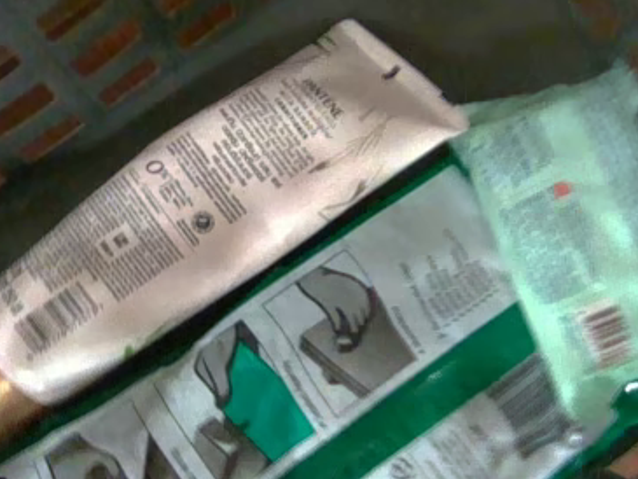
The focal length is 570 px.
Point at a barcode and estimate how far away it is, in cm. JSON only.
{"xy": [70, 306], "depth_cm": 19.5}
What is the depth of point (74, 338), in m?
0.195
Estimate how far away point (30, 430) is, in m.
0.212
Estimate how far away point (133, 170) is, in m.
0.196
